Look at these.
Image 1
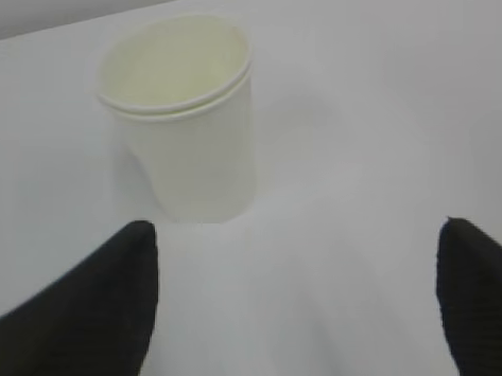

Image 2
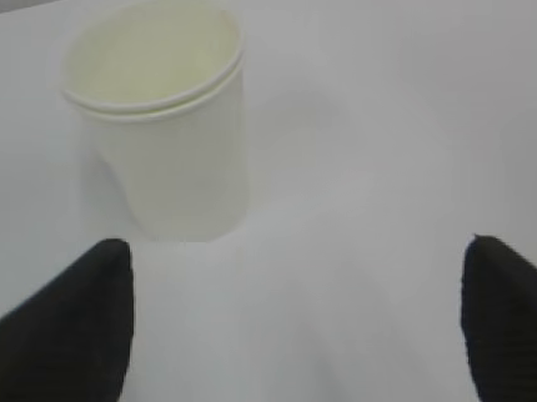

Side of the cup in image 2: left.
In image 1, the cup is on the left.
